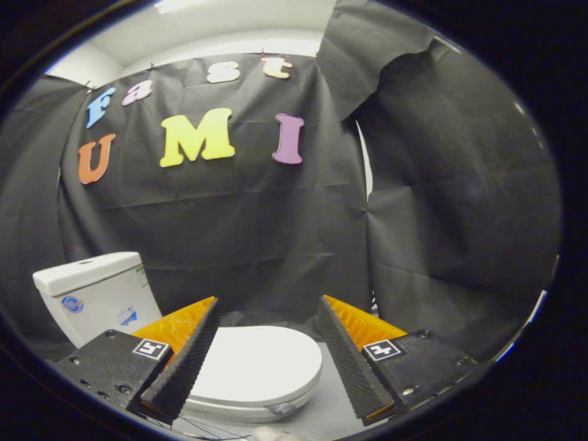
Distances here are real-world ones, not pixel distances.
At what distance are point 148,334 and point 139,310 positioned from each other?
0.52 metres

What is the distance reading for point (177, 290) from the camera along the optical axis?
925 millimetres

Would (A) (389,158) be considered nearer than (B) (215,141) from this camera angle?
Yes

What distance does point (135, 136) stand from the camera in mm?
736

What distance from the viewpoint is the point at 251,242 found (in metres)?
1.02

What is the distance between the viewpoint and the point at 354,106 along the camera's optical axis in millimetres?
766

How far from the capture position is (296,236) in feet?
3.57

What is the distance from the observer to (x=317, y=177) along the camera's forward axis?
103.0 centimetres

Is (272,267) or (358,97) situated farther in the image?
(272,267)

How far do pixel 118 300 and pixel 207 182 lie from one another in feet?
2.48

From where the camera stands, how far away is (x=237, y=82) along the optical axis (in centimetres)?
86.0

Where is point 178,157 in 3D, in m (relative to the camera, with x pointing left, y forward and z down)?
(0.575, 0.829, -0.373)

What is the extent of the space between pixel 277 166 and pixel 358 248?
2.166 feet

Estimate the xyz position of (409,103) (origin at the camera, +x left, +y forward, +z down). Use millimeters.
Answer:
(-415, 465, -457)

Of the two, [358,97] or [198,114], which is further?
[198,114]

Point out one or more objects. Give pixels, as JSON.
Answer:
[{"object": "toilet lid", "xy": [259, 362]}, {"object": "cistern", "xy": [95, 293]}]

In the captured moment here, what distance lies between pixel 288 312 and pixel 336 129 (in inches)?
48.60

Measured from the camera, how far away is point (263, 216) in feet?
3.36
